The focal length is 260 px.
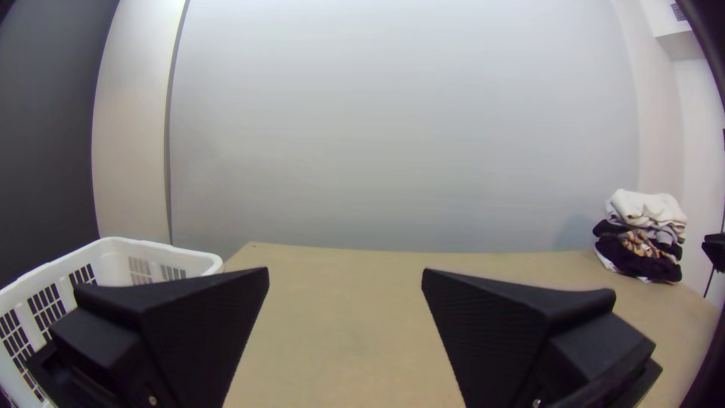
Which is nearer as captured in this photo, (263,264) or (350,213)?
(263,264)

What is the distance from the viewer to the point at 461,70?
569 millimetres

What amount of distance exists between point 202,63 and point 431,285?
83.1cm

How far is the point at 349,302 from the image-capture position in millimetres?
324

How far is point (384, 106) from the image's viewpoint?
24.07 inches

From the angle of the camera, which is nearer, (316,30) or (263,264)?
(263,264)

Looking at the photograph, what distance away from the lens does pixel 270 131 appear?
64.5 centimetres

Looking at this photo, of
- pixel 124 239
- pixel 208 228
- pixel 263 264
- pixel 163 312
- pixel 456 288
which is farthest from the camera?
pixel 208 228

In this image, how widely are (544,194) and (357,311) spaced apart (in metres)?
0.701

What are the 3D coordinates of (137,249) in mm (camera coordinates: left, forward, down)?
(465, 446, 92)

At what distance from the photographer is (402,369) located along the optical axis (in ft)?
0.696

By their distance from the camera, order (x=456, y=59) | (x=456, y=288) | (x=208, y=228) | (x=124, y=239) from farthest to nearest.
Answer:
(x=208, y=228), (x=456, y=59), (x=124, y=239), (x=456, y=288)

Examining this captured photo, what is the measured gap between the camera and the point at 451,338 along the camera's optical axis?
0.080 metres

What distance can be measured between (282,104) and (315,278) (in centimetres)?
46.3

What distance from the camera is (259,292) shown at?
96mm

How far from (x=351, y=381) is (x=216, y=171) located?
2.186 feet

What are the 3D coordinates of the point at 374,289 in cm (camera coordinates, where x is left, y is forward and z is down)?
(-4.4, 36.2, 11.5)

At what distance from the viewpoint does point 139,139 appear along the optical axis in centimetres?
67.6

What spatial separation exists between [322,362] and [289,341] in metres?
0.043

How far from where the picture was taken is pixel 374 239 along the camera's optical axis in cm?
69.3

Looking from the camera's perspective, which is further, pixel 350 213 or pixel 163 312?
pixel 350 213

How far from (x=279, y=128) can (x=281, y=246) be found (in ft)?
1.065

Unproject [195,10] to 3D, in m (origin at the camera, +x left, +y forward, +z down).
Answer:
(0.490, 0.560, -0.653)
